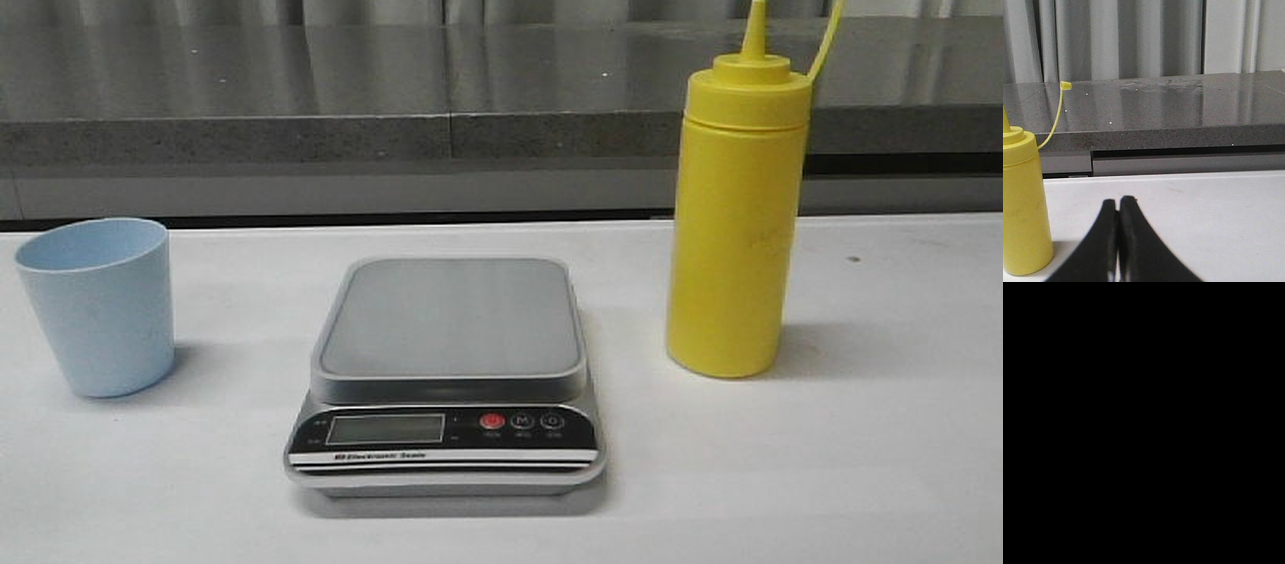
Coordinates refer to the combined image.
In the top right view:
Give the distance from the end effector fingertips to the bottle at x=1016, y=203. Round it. Around 26 centimeters to the bottle at x=1016, y=203.
